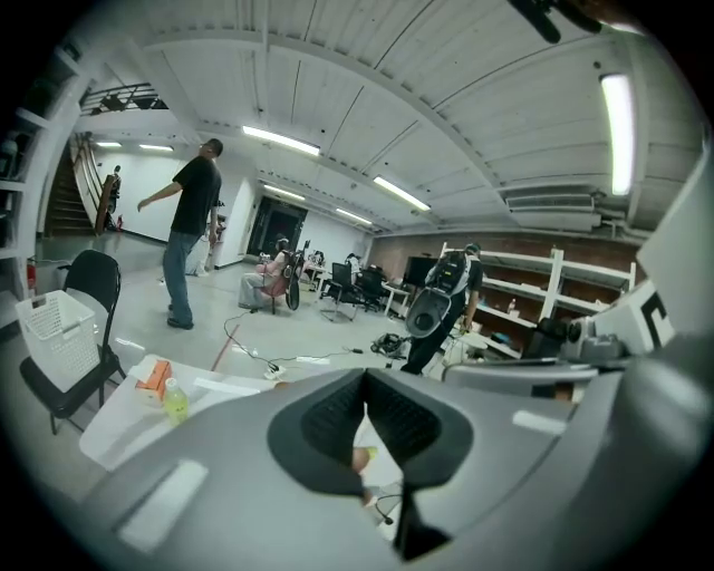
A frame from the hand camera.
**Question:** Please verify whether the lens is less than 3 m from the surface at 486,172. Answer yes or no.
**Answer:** yes

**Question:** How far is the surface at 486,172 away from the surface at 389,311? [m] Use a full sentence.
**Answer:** The surface at 389,311 lies at a distance from the surface at 486,172 of about 3.95 m.

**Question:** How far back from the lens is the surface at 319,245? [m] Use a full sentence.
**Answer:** Measured from the camera, the surface at 319,245 is 5.18 m away.

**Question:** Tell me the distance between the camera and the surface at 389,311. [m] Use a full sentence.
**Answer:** The z-distance from the camera to the surface at 389,311 is 4.79 m.

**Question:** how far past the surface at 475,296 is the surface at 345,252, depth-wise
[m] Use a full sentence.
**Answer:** Measured from the camera, the surface at 345,252 sits behind the surface at 475,296 by 4.11 m.

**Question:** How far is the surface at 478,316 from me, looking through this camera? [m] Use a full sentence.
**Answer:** The estimated depth of the surface at 478,316 from the camera is 2.56 m.

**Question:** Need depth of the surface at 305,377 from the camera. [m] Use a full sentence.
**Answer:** In camera coordinates, the surface at 305,377 has a depth of 1.25 m.

